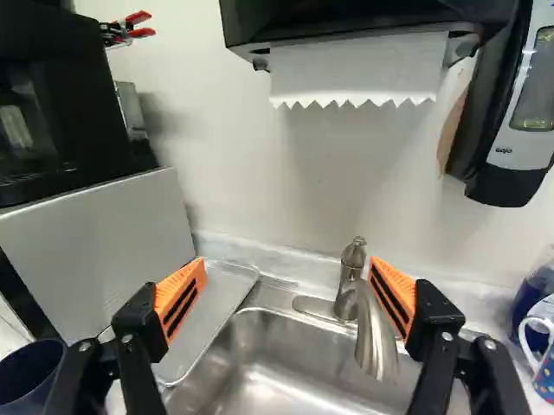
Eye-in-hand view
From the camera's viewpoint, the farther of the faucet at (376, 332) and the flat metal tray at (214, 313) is the flat metal tray.
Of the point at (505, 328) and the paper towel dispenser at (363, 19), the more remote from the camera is the point at (505, 328).
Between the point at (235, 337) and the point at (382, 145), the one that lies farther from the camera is the point at (235, 337).
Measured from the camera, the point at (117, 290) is 42.9 cm away.
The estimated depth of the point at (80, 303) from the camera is 36.2 cm.
